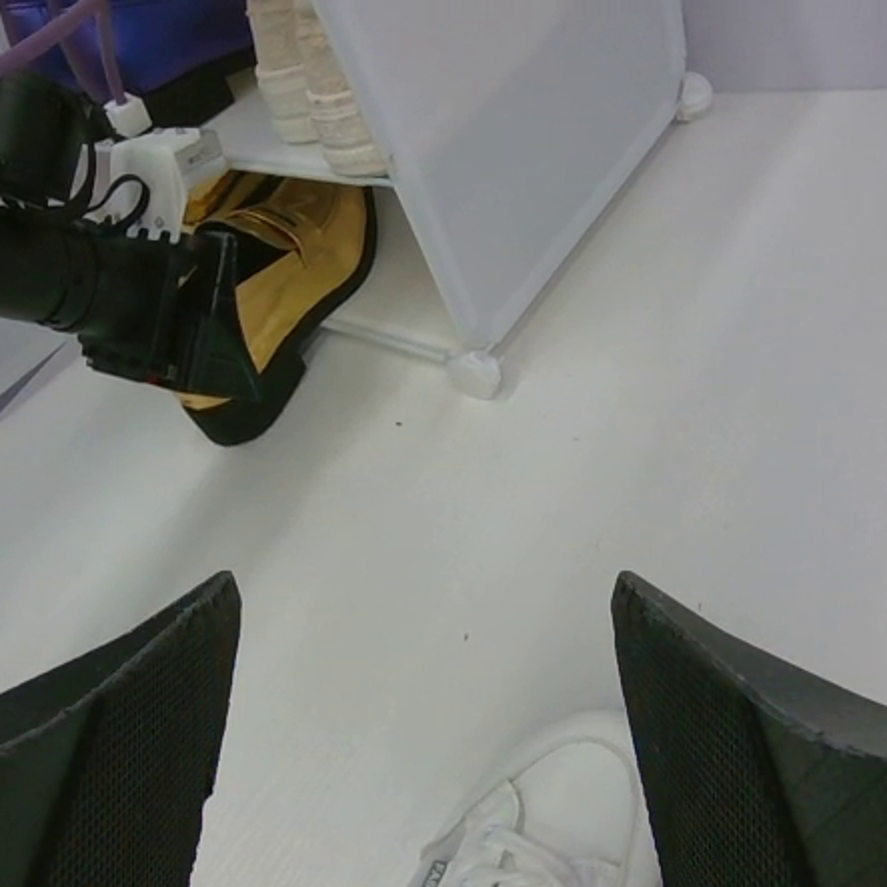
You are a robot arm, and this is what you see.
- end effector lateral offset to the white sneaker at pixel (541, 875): 4 centimetres to the right
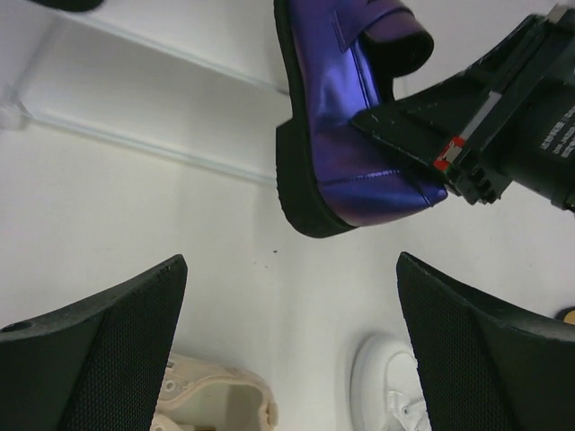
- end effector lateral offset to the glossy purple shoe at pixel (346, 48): 4 centimetres to the right
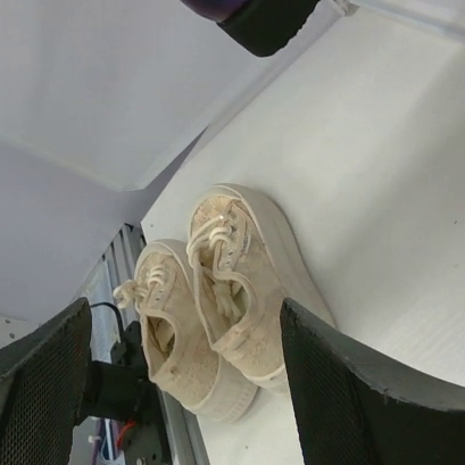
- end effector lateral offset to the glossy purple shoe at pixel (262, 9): 4 centimetres to the right
